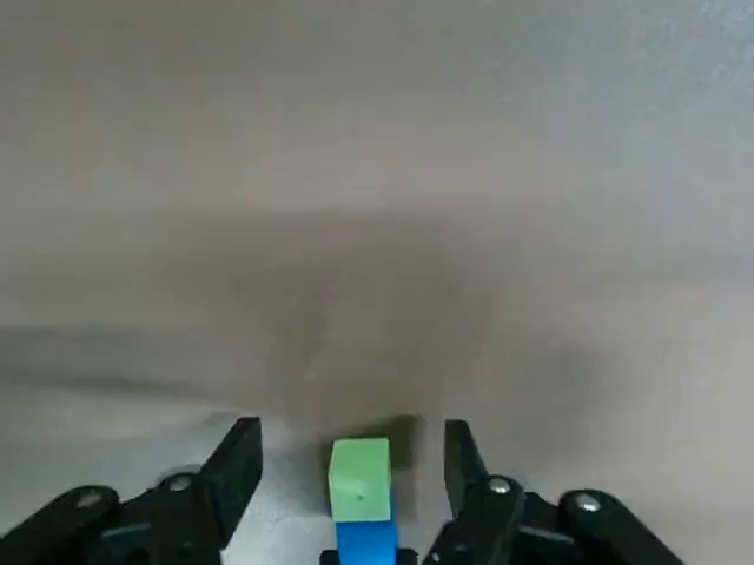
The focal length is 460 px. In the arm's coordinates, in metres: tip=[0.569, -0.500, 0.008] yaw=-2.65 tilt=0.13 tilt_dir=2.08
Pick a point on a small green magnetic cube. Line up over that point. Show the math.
Small green magnetic cube: at (359, 464)
Spot straight below the gripper: (354, 437)
Error right in the picture ≈ 0.002 m
Error up in the picture ≈ -0.005 m
Picture right, in the arm's axes = (cos(yaw), sin(yaw)) = (cos(-2.65), sin(-2.65)) = (-0.882, -0.472)
Picture up, in the arm's axes = (-sin(yaw), cos(yaw)) = (0.472, -0.882)
Move = error right × picture right + error up × picture up = 0.002 × (-0.882, -0.472) + (-0.005) × (0.472, -0.882) = (-0.004, 0.003) m
New position = tip + move = (0.569, -0.500) + (-0.004, 0.003) = (0.565, -0.497) m
Length of the move = √((-0.004)² + 0.003²) = 0.005 m
Lined up before moving (within 0.02 m)? 0.005 < 0.02, so yes
